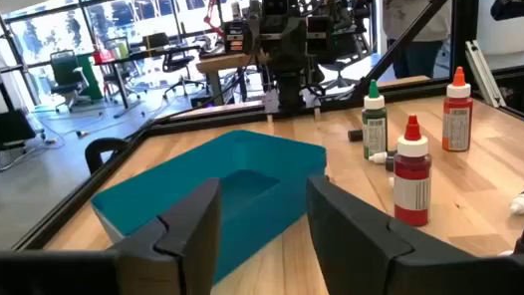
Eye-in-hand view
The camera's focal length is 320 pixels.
(1) As a diptych made by cutting this image in two, which panel shows the red bottle seen at (411, 159), left or right?
Solution: Right.
(2) If a pan meant to centre the red bottle seen at (411, 159) went the right way but far too far, which edge of the view would the red bottle seen at (411, 159) drift toward, left or right?
Solution: Left.
